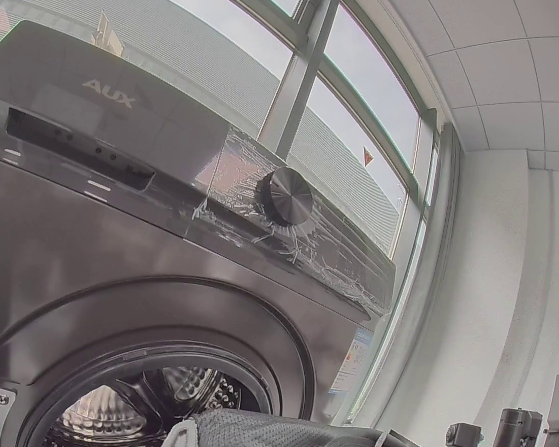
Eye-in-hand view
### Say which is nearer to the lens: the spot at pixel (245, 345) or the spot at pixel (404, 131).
The spot at pixel (245, 345)

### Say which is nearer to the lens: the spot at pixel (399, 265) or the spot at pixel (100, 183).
The spot at pixel (100, 183)

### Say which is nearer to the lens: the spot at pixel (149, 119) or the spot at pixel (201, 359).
The spot at pixel (149, 119)

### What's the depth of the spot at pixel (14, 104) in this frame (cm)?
12cm

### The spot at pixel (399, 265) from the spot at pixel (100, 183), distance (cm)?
225cm

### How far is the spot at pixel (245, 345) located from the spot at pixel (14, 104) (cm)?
31cm

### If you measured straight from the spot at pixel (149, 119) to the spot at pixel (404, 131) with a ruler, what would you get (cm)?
231cm

